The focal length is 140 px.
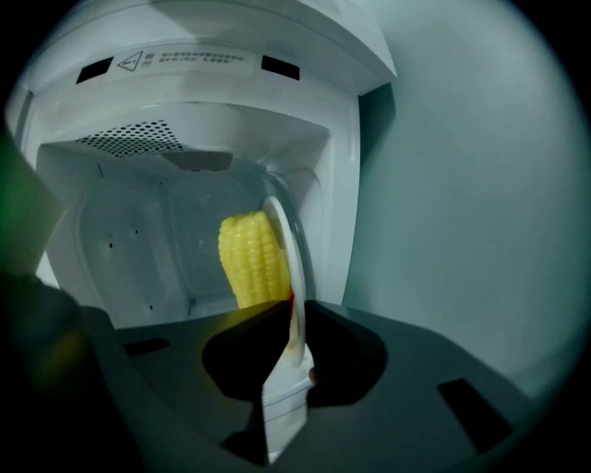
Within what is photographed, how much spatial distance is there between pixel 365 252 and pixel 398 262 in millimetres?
28

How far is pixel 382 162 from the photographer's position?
82mm

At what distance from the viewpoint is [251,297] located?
105 millimetres

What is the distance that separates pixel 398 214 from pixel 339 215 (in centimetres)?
4.0

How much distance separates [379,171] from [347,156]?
0.088 ft

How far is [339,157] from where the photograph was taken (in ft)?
0.258

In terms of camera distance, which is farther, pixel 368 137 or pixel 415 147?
pixel 368 137

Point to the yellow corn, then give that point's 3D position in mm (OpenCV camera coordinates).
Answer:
[250, 260], at (-34, 20, 102)

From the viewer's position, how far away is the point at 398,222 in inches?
3.13

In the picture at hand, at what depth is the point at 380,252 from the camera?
0.305 feet

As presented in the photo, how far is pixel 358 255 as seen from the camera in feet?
0.363

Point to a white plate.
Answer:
(288,254)

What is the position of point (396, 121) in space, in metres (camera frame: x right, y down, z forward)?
(0.067, -0.075, 0.065)

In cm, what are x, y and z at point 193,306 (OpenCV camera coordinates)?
(-24.8, 17.4, 27.0)

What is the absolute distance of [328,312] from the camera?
7.6 cm

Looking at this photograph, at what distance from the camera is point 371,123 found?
0.264ft

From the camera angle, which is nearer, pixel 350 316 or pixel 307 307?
pixel 350 316

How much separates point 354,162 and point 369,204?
0.034 metres
